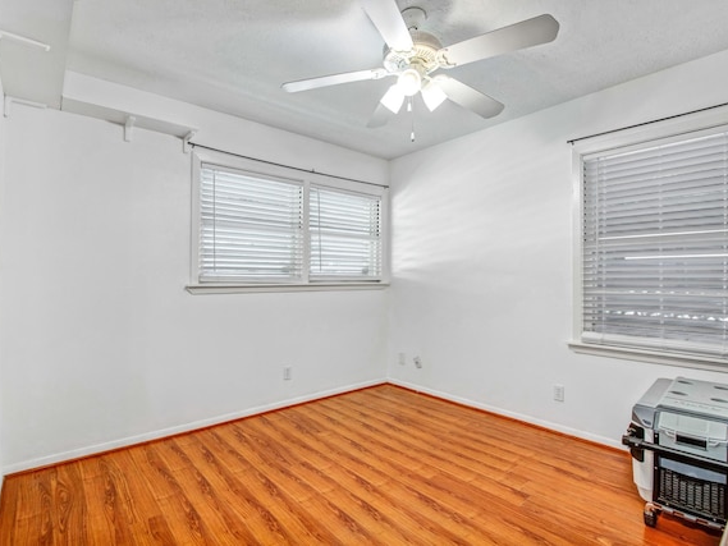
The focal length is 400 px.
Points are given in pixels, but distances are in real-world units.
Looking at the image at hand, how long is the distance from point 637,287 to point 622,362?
53cm

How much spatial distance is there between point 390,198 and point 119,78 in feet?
8.72

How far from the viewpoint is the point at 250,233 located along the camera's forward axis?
3469mm

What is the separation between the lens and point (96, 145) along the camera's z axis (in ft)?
8.96

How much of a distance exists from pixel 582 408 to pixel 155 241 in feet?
11.0

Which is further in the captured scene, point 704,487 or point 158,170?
point 158,170

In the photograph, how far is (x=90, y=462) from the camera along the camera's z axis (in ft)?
8.56

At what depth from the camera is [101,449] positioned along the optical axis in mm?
2733

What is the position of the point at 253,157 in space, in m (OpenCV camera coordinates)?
(-0.93, -0.98, 3.45)

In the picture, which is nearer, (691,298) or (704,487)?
(704,487)

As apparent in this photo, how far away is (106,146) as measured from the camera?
2770mm

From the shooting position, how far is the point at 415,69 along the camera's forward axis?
198 centimetres

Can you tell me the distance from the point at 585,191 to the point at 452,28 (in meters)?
1.60

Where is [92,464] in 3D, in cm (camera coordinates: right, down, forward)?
(-170, 121, 257)

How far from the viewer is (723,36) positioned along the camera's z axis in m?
2.18

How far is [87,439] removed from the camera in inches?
106

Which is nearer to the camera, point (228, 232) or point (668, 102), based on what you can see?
point (668, 102)

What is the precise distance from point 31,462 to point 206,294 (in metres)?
1.44

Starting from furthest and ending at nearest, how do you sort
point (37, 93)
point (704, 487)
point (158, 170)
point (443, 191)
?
1. point (443, 191)
2. point (158, 170)
3. point (37, 93)
4. point (704, 487)

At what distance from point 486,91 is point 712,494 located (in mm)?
2599

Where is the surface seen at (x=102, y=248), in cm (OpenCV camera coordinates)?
(-175, -16, 275)

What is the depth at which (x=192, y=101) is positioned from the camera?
120 inches

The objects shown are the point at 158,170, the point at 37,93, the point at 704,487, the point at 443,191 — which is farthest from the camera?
the point at 443,191
